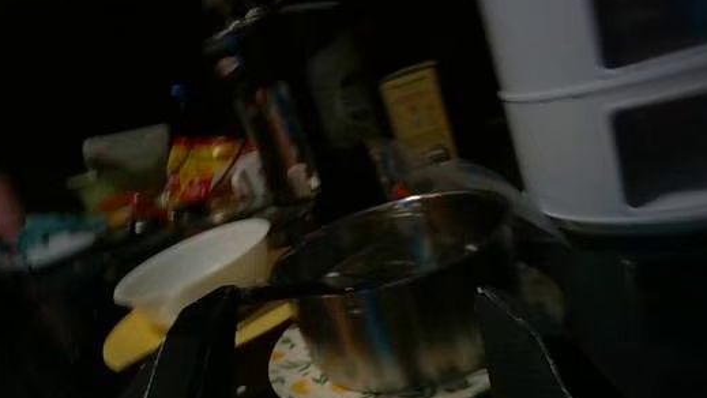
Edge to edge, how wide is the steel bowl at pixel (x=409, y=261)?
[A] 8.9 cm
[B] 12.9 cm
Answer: [B]
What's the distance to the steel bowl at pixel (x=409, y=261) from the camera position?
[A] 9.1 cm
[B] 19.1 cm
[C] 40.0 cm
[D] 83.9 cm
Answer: [C]
